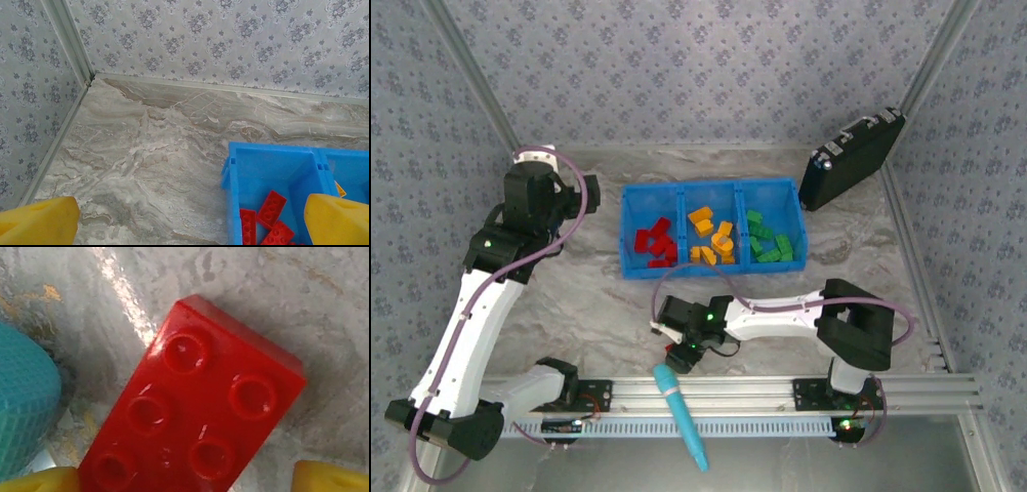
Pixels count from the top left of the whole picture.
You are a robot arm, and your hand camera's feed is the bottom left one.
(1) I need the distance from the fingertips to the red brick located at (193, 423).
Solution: 16 mm.
